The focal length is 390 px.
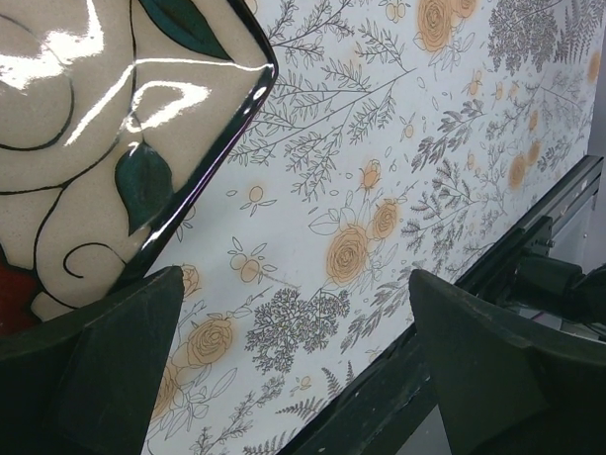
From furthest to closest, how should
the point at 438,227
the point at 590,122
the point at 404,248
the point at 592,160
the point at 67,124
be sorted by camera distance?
the point at 592,160 → the point at 590,122 → the point at 438,227 → the point at 404,248 → the point at 67,124

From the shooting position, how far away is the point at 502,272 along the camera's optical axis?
43.8 centimetres

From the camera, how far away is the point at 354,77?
22.6cm

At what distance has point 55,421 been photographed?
0.07m

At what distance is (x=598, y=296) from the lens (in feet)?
1.24

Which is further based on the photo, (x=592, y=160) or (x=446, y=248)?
(x=592, y=160)

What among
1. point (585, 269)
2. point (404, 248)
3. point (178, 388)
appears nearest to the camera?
point (178, 388)

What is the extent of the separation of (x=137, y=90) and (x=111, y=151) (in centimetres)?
2.1

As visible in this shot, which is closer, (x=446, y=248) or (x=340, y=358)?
(x=340, y=358)

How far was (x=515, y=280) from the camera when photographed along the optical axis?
1.483 ft

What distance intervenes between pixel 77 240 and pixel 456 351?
116 mm

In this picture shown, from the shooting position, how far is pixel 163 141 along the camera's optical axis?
0.13m

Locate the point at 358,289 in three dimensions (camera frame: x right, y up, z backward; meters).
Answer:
(0.040, -0.044, -0.278)

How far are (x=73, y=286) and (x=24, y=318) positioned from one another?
15 millimetres

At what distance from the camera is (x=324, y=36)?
20.6 cm

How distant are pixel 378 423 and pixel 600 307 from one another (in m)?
0.24

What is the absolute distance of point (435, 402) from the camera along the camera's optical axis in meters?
0.41

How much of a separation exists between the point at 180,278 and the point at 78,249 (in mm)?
39

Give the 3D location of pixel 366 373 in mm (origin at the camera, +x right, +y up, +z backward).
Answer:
(52, -119, -316)

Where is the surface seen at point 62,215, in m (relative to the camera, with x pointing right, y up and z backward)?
(-0.073, 0.004, -0.116)

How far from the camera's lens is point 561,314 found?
412 mm

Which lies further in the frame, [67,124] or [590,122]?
[590,122]

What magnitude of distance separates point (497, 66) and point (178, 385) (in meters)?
0.35
